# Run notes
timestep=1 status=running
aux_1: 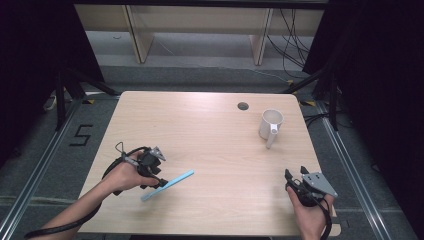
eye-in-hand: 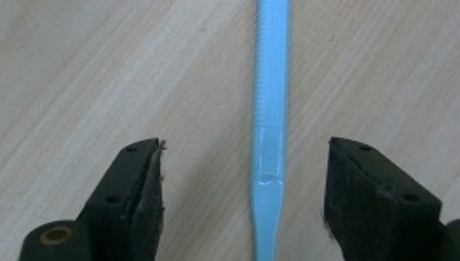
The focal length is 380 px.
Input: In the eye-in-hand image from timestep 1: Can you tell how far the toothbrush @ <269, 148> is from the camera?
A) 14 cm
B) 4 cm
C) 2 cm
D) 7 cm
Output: A
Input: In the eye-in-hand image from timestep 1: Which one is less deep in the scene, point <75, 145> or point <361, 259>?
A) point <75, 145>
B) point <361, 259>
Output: B
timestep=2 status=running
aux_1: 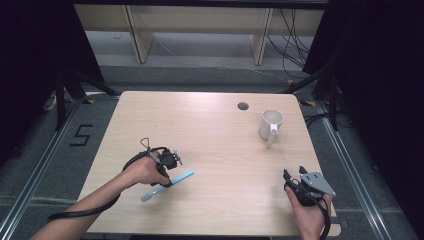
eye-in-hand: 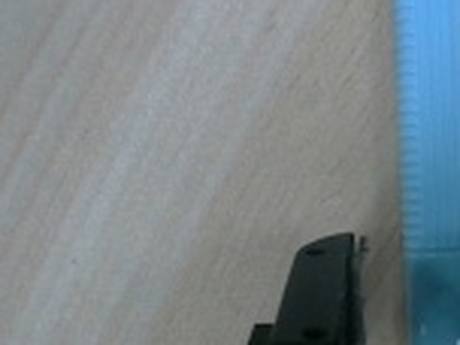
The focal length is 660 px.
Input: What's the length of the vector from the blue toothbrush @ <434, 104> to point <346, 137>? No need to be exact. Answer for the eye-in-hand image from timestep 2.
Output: 3 cm
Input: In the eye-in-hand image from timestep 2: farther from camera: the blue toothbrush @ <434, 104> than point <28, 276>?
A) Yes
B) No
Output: B
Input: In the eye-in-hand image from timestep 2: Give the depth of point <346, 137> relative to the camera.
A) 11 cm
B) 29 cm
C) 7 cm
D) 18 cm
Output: A
